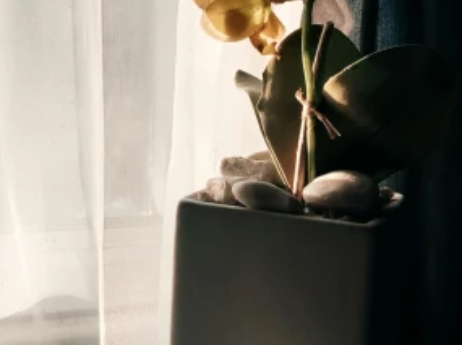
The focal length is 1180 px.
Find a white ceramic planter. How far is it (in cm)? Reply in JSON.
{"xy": [282, 331], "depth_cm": 60.7}
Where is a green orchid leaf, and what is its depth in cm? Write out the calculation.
Position in the image: (287, 104)
Edge pixels: (282, 182), (315, 26)
Apparent size = sqrt((315 - 282)**2 + (182 - 26)**2) = 159 px
Actual size ~ 9.2 cm
Distance from the camera = focal length * actual size / apparent size = 1180 * 9.2 / 159 = 68.3 cm
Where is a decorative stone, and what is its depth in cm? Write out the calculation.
Position in the image: (344, 195)
Edge pixels: (303, 190), (380, 200)
Apparent size = sqrt((380 - 303)**2 + (200 - 190)**2) = 78 px
Actual size ~ 4.0 cm
Distance from the camera = focal length * actual size / apparent size = 1180 * 4.0 / 78 = 60.5 cm
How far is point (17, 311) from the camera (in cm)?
88.1
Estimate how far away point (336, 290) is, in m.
0.592
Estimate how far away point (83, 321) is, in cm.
90.1
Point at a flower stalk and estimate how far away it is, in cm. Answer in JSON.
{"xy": [307, 12], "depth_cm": 64.2}
